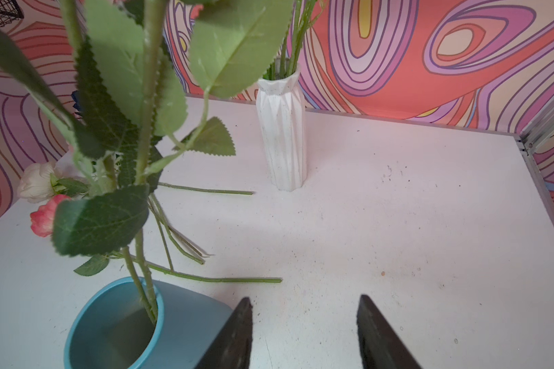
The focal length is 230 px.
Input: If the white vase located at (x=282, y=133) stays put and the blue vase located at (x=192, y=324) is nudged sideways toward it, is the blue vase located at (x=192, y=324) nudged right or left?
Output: Right
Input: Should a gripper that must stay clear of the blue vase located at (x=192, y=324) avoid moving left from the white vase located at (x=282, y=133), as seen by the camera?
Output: Yes
